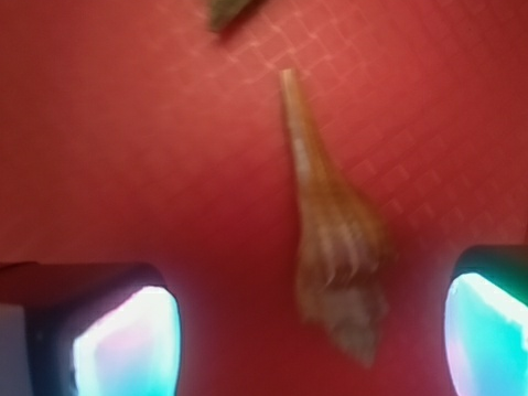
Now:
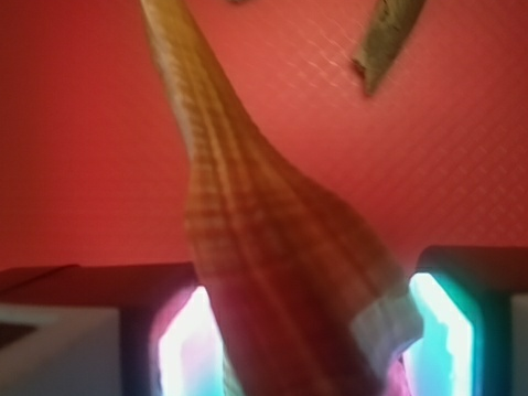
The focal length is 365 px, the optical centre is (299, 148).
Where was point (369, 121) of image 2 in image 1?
[216, 89]
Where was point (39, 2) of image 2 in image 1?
out of view
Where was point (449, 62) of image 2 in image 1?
[372, 13]
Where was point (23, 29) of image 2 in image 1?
out of view
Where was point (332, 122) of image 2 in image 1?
[146, 78]
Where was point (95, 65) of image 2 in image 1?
out of view
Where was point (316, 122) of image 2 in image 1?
[117, 72]
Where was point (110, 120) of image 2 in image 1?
out of view
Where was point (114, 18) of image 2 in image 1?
out of view
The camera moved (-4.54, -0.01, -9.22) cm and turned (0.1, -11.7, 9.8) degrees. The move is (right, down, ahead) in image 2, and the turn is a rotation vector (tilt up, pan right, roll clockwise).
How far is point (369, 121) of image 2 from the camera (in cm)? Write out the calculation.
Match in image 1: (216, 89)
Lens distortion: small
Without the rotation = (216, 89) rotated by (-0.1, 11.7, -9.8) degrees = (283, 100)
Disparity in x = 283 - 369 = -86 px
Pixels from centre = 283 - 299 = -16 px
Depth = (focal length * move right - pixels from centre * move ahead) / disparity = (365 * (-4.54) - (-16) * (-9.22)) / (-86) = (-1657.1 - 147.52) / (-86) = -1804.62 / (-86) = 21.0 cm
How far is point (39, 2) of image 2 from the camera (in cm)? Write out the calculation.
Match in image 1: out of view, so can't triangulate
Depth ≈ 21.5 cm
